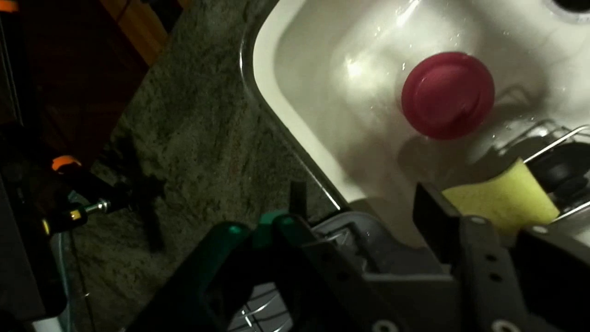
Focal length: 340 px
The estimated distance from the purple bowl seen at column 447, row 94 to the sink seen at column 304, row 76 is 21.0 cm.
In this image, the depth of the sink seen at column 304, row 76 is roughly 47.9 cm.
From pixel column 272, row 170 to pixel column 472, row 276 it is 34.5 cm.
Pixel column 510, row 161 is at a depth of 49.6 cm.
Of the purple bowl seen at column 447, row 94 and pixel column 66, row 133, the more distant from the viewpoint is pixel column 66, row 133.
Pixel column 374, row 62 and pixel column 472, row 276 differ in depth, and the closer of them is pixel column 472, row 276.
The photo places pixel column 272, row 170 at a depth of 42.3 cm.
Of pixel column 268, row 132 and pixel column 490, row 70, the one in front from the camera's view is pixel column 268, row 132.
